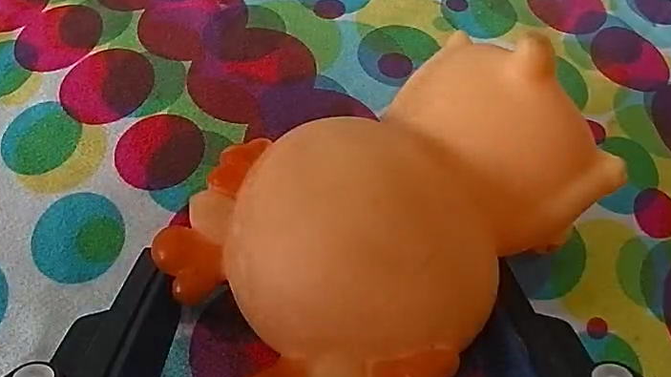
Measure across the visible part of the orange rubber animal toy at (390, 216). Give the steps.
Physical span ≈ 4.4 cm
Edges: (330, 118), (468, 343)
Span in the image = sqrt((468 - 330)^2 + (343 - 118)^2) = 264 px
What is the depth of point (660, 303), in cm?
12.0
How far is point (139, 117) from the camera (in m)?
0.15
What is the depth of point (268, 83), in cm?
16.3
